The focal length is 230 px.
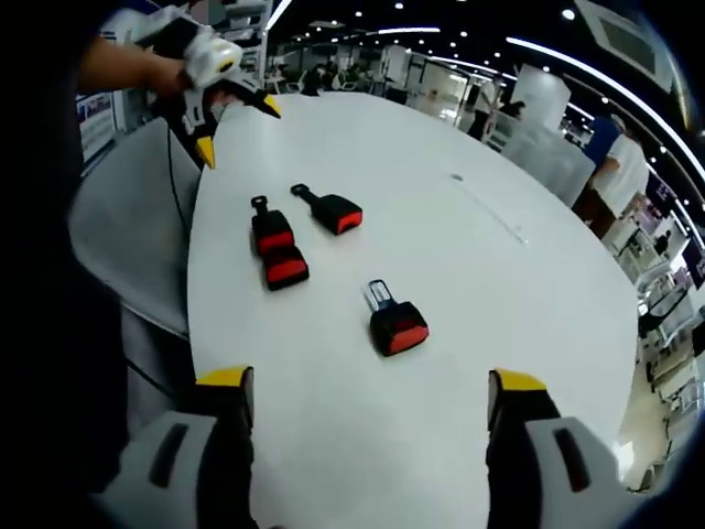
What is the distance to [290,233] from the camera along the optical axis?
0.28 m

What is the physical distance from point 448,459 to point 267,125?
39.91 inches

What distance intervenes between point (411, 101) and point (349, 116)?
16.566 feet

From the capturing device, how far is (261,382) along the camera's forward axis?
191mm

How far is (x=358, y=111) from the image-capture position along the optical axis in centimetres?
97.0

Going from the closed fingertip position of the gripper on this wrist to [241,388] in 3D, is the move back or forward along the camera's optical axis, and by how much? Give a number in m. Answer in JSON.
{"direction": "back", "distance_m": 0.042}

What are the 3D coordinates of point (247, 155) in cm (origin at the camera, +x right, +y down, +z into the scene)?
(-29.6, -29.6, 50.3)

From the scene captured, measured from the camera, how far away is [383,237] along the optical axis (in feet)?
1.13

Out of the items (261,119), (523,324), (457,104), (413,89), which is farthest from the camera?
(413,89)

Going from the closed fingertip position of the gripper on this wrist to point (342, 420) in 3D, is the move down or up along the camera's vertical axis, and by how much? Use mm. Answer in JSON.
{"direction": "down", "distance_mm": 76}

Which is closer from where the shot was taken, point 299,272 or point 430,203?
point 299,272

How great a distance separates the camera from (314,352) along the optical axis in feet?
0.72

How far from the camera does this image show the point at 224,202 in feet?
1.19

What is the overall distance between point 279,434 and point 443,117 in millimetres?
5533

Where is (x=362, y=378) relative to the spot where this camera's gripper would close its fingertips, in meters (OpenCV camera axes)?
(-0.002, 0.045, 0.085)

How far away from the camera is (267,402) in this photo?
17.9 centimetres

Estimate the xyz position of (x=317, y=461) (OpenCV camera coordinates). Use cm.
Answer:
(-3.8, 16.8, 15.1)

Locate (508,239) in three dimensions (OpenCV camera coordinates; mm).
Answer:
(297, -60, 401)

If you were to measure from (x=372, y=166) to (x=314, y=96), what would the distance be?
1.28 m

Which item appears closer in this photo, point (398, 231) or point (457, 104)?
point (398, 231)

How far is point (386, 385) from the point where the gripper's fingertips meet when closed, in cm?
9.9

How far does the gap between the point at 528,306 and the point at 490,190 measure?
1.277 ft

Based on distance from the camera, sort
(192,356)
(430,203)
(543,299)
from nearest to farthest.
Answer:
1. (192,356)
2. (543,299)
3. (430,203)

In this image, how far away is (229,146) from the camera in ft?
1.81

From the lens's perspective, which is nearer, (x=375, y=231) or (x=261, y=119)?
(x=375, y=231)

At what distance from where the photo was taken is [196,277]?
0.25m

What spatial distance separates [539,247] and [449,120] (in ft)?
16.20
